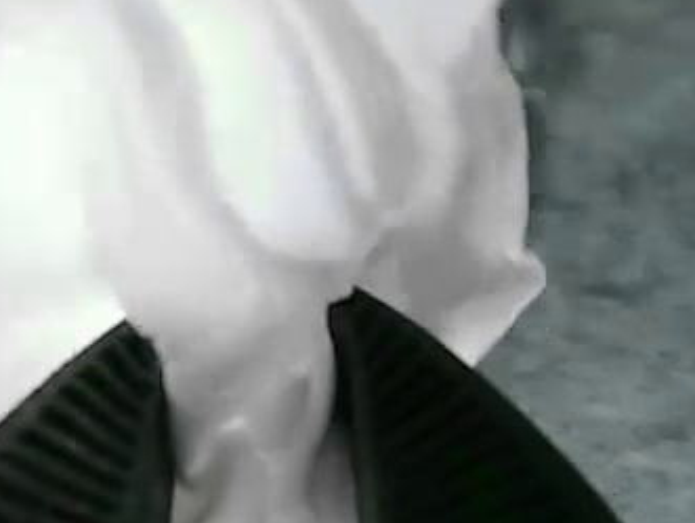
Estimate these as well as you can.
In terms of distance to the camera, between pixel (616, 89) and pixel (467, 517) the larger belongs to pixel (616, 89).
Comparing how far pixel (95, 454) and pixel (40, 196) are from the camera, the nearer is pixel (95, 454).
The range from the camera to pixel (154, 272) is 4.8 in.
From the viewpoint of this photo, pixel (444, 351) is 4.5 in away.
The actual distance between pixel (154, 272) and pixel (40, 196) is close to 0.7 in.
Pixel (572, 38) lies at roughly 4.5 in from the camera.
